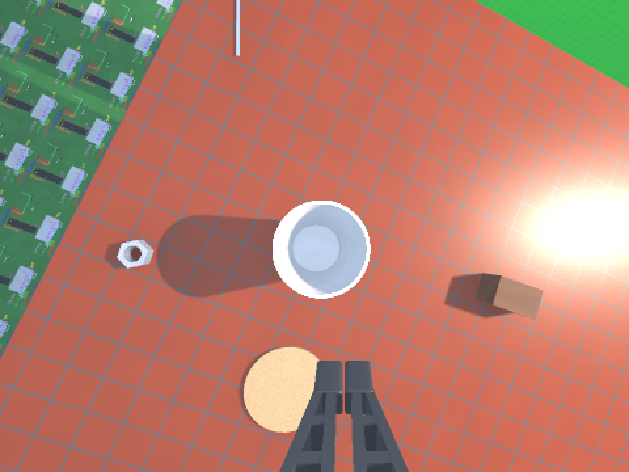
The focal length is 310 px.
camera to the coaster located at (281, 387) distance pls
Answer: About 13.7 inches
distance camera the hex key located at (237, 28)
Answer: About 14.2 inches
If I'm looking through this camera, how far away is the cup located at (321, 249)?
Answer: About 14.0 inches
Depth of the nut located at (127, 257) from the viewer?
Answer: About 13.5 inches
